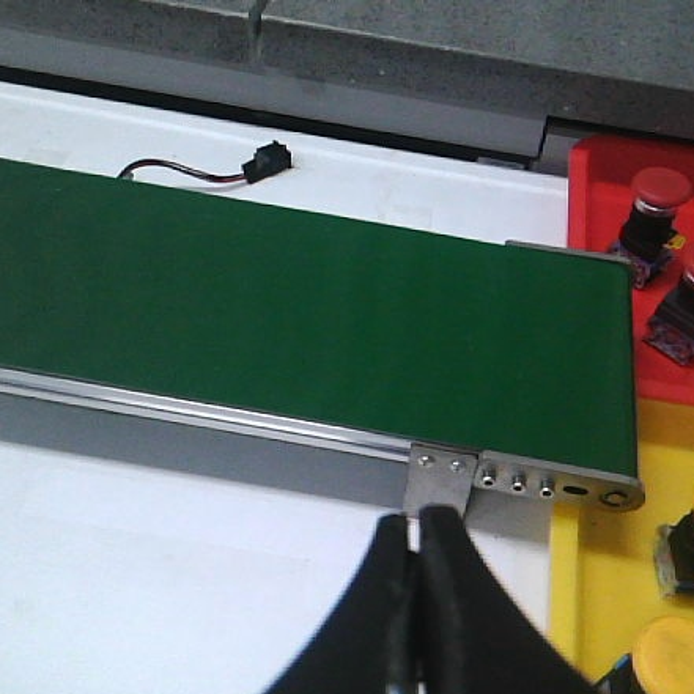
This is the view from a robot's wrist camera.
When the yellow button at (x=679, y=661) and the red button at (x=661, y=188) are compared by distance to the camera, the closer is the yellow button.
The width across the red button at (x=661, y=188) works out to 37 mm.
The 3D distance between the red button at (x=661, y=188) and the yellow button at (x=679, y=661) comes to 301 mm.
